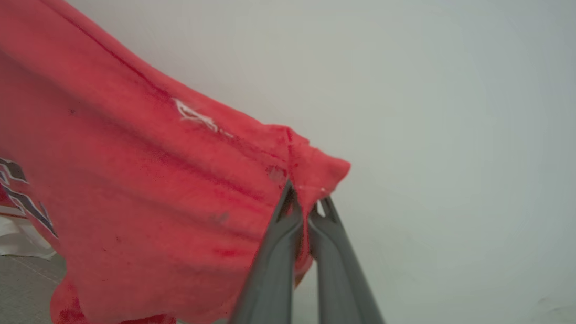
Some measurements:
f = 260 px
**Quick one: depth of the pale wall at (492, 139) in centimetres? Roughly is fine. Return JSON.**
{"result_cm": 22}

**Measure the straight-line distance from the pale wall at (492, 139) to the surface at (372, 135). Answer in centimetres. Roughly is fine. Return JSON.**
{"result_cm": 10}

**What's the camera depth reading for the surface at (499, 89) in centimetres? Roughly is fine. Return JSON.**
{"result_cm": 20}

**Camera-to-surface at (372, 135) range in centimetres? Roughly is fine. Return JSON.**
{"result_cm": 24}

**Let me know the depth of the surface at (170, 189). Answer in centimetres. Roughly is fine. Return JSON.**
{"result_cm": 19}

